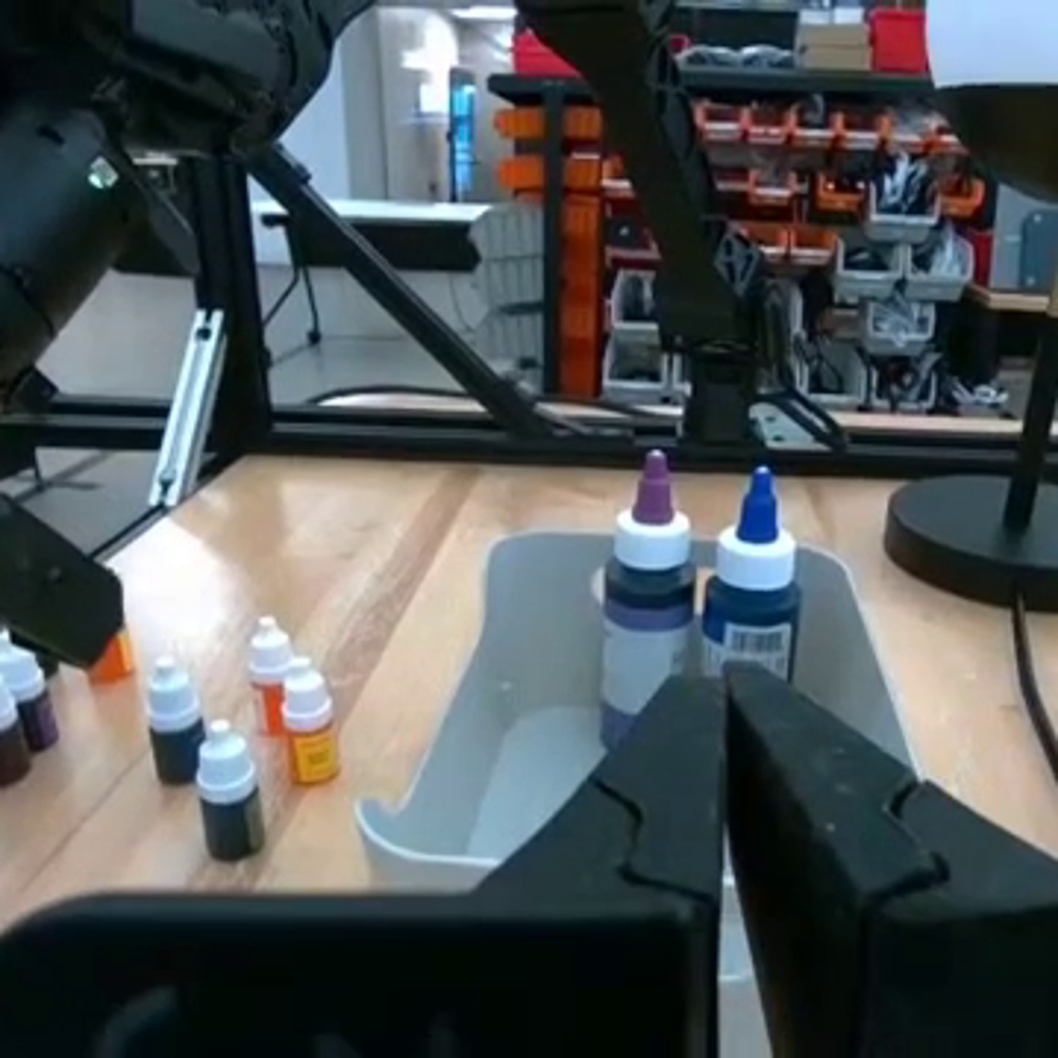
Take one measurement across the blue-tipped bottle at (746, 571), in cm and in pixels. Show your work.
Actual size ~ 2.6 cm
Edges: (717, 570), (793, 573)
Apparent size = sqrt((793 - 717)**2 + (573 - 570)**2) = 76 px
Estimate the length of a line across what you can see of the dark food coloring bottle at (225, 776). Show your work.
Actual size ~ 4.8 cm
Edges: (217, 720), (239, 860)
Apparent size = sqrt((239 - 217)**2 + (860 - 720)**2) = 142 px
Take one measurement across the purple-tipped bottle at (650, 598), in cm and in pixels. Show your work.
Actual size ~ 3.3 cm
Edges: (603, 597), (694, 599)
Apparent size = sqrt((694 - 603)**2 + (599 - 597)**2) = 91 px
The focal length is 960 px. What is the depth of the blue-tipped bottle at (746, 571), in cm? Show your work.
Distance from the camera = focal length * actual size / apparent size = 960 * 2.6 / 76 = 32.8 cm
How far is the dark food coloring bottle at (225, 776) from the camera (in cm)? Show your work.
Distance from the camera = focal length * actual size / apparent size = 960 * 4.8 / 142 = 32.5 cm
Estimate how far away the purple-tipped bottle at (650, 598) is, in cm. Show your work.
Distance from the camera = focal length * actual size / apparent size = 960 * 3.3 / 91 = 34.8 cm
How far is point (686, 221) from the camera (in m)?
0.60
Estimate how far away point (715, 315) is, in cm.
66.6
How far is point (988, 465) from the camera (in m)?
0.70
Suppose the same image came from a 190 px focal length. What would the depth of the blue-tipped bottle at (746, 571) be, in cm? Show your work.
Distance from the camera = focal length * actual size / apparent size = 190 * 2.6 / 76 = 6.5 cm
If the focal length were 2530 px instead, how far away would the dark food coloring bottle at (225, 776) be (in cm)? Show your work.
Distance from the camera = focal length * actual size / apparent size = 2530 * 4.8 / 142 = 85.5 cm
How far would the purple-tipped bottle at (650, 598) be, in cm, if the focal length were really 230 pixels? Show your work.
Distance from the camera = focal length * actual size / apparent size = 230 * 3.3 / 91 = 8.3 cm
